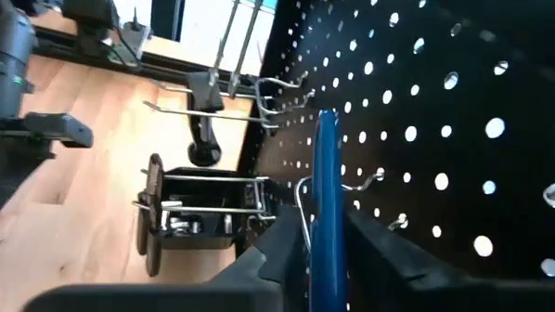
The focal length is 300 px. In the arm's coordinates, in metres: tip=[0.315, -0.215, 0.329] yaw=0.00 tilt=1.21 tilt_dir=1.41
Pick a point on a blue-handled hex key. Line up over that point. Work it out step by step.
Blue-handled hex key: at (325, 204)
Where the gripper would land: (325, 219)
Gap right in the image ≈ -0.007 m
Gap up in the image ≈ -0.006 m (measured parallel to the ground, though from here the point appears above the landing spot)
Image right, in the arm's axes = (cos(yaw), sin(yaw)) = (cos(0.00), sin(0.00)) = (1.000, 0.000)
Image up, in the arm's axes = (-sin(yaw), cos(yaw)) = (0.000, 1.000)
Move = gap right * image right + gap up * image up = -0.007 * (1.000, 0.000) + (-0.006) * (0.000, 1.000) = (-0.007, -0.006) m
Goal = tip + move = (0.315, -0.215) + (-0.007, -0.006) = (0.308, -0.221) m
Length of the move = sqrt((-0.007)^2 + (-0.006)^2) = 0.009 m
Already lined up (within 0.02 m)? 0.009 < 0.02, so yes
